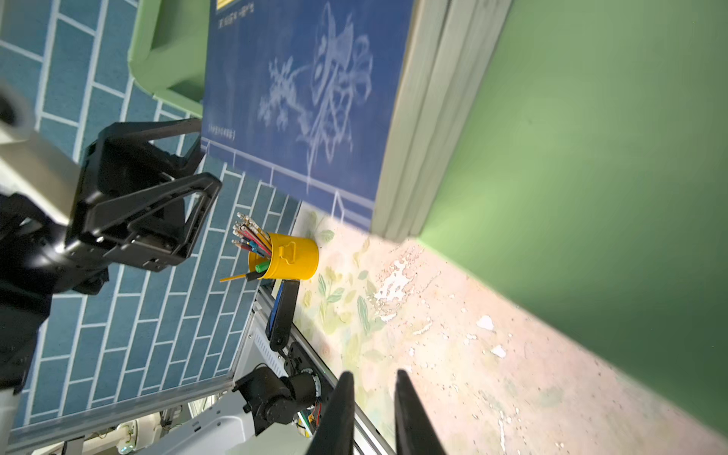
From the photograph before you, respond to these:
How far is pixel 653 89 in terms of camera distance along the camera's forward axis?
0.237 ft

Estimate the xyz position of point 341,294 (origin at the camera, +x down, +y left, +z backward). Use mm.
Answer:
(107, 57, -516)

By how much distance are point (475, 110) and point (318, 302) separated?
1.680 feet

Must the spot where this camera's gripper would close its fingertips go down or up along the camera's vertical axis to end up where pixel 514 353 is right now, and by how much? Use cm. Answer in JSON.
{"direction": "down", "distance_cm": 8.5}

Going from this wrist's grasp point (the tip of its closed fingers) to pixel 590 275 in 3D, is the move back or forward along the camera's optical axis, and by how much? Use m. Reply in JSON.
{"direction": "back", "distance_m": 0.019}

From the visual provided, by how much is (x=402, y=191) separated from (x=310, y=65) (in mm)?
59

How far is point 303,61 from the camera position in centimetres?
10.2

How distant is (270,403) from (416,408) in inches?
17.09

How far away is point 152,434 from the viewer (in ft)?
3.329

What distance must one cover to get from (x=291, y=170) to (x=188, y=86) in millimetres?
149

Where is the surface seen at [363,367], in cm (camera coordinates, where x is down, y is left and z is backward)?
(21.9, 1.1, -46.1)

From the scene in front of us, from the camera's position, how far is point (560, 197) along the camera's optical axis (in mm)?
83

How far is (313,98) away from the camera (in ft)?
0.320

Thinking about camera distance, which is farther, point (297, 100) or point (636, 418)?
point (636, 418)

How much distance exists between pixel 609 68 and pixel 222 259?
0.693 meters

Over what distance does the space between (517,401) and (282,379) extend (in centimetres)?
39.0

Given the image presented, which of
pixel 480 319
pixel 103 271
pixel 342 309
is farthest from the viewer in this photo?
pixel 342 309

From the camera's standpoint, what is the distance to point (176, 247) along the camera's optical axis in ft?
0.662

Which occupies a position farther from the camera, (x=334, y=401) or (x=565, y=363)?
(x=565, y=363)

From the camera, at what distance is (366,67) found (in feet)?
0.258

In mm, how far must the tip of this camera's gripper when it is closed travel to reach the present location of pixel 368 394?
410

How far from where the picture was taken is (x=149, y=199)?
0.170 meters

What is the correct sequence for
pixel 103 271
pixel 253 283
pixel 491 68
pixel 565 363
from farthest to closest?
pixel 253 283, pixel 565 363, pixel 103 271, pixel 491 68

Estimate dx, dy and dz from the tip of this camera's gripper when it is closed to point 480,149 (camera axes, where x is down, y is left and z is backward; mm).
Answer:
(-83, -45, -6)

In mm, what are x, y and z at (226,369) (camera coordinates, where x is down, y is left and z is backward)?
(362, 422, -752)

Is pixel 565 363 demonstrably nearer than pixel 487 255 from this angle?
No

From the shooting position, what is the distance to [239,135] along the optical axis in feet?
0.472
